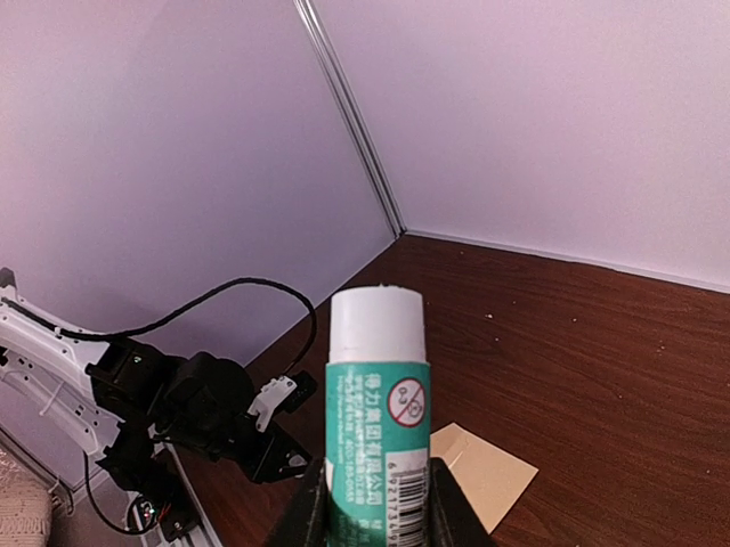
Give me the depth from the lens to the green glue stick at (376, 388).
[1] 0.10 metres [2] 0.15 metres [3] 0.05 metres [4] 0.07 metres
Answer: 4
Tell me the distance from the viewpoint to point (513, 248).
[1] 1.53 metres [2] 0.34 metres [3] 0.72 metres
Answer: 3
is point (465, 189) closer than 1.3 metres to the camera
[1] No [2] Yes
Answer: 2
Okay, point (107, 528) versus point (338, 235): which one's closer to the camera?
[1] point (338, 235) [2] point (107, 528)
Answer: 2
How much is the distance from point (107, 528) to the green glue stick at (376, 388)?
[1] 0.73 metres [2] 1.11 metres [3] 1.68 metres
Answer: 1
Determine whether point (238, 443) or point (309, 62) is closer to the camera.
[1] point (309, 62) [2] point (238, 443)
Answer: 2
